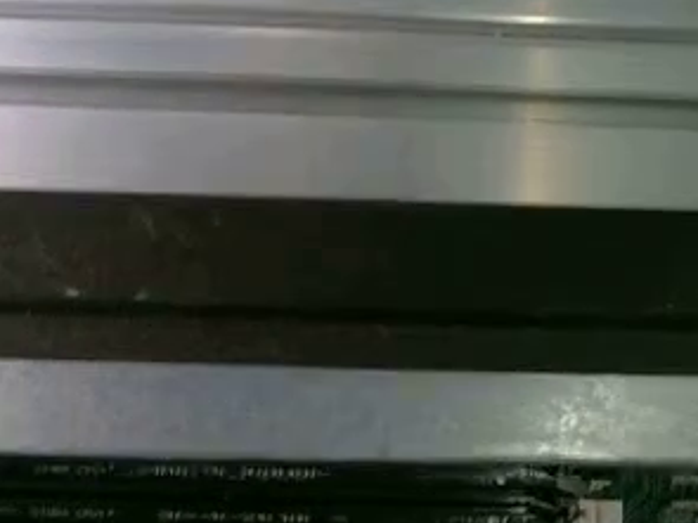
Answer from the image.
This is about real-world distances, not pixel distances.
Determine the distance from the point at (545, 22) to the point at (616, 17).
0.018m
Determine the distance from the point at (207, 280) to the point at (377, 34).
0.197m
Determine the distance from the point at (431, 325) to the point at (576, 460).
0.014m
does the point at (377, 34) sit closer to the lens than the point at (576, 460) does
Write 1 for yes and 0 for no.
0
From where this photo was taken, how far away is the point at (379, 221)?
0.067m
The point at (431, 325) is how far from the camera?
0.067m
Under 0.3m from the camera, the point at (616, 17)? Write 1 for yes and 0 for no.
1
